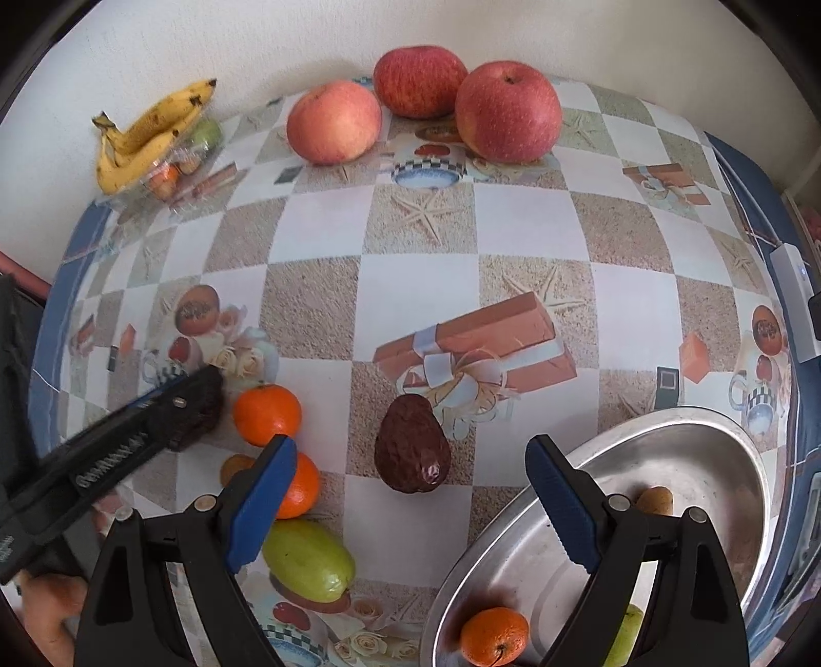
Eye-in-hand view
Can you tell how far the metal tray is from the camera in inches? 5.2in
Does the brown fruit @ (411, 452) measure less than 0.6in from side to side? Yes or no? no
